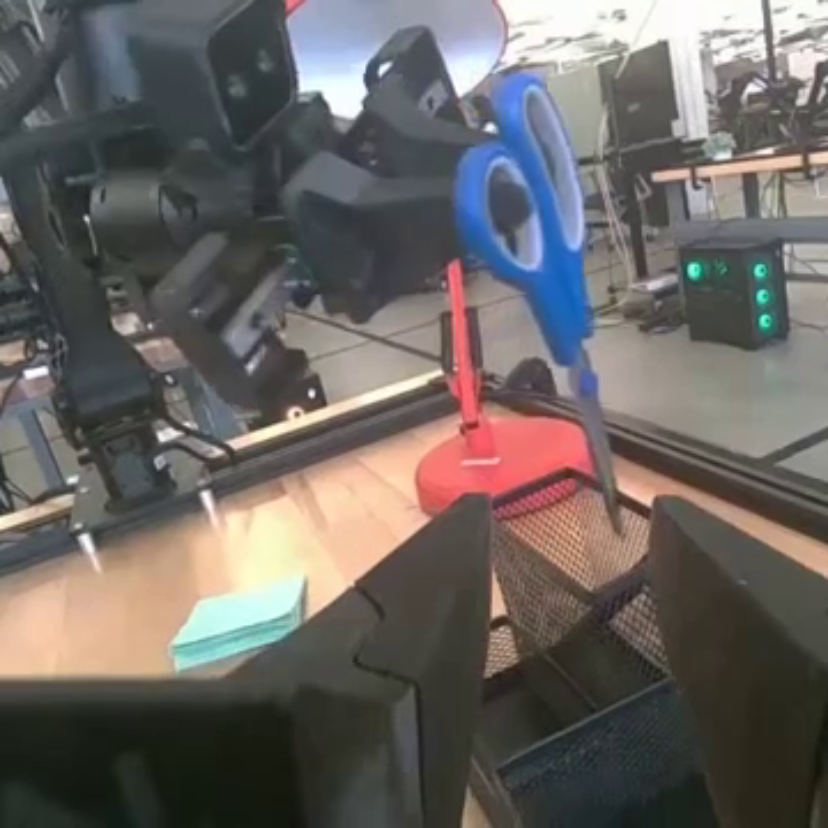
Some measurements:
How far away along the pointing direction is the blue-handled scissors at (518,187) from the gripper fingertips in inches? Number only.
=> 6.6
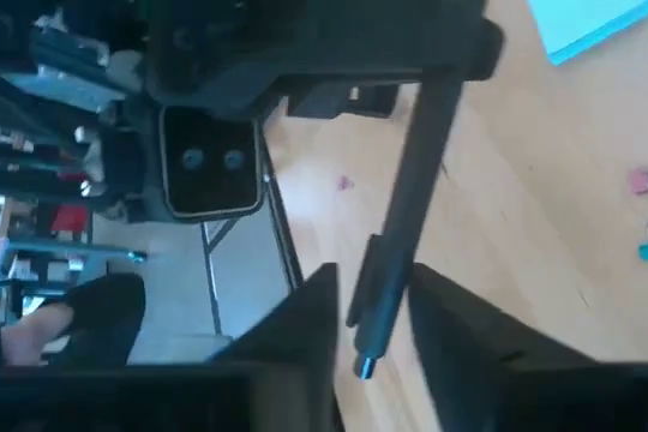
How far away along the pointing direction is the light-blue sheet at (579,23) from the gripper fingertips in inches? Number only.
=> 8.7
